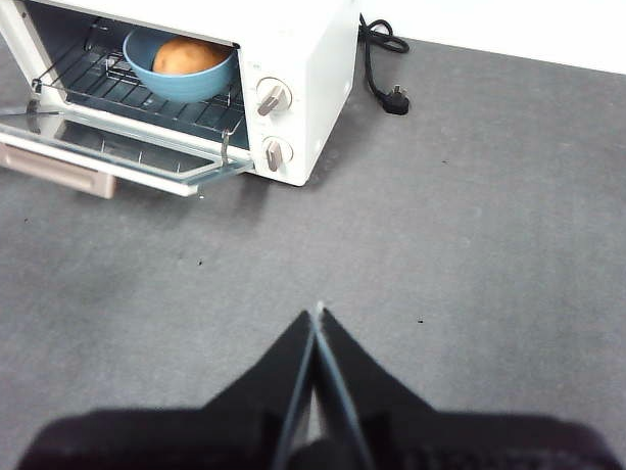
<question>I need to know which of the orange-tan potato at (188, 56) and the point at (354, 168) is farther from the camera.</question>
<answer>Farther: the point at (354, 168)</answer>
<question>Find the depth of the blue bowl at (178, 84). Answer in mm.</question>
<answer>470 millimeters, roughly.</answer>
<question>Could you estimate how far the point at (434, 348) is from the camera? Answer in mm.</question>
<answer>I'd estimate 466 millimeters.</answer>
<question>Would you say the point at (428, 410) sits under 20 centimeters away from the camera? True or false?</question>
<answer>True</answer>
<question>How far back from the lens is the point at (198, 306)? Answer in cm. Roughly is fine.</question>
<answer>48 centimeters.</answer>
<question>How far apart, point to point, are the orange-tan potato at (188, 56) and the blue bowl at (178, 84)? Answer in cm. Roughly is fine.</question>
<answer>3 centimeters or so.</answer>
